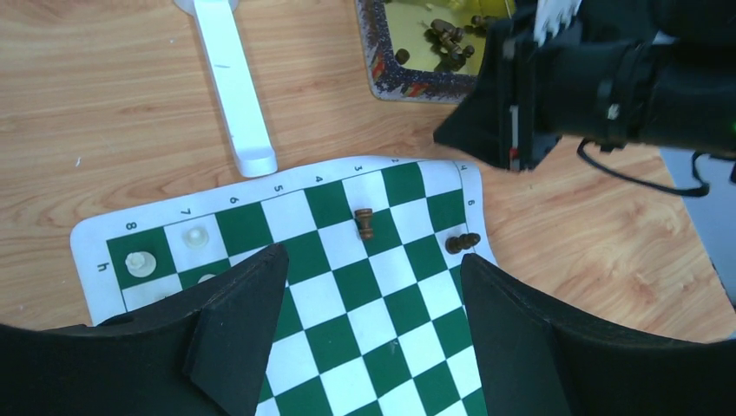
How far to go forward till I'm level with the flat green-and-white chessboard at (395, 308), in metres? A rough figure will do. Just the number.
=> 0.07
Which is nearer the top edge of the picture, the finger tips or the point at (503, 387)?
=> the finger tips
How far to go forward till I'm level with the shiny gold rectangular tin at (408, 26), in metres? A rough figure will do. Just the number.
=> 0.35
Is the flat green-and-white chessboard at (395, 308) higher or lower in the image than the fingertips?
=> lower
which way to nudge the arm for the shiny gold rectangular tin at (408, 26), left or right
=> right
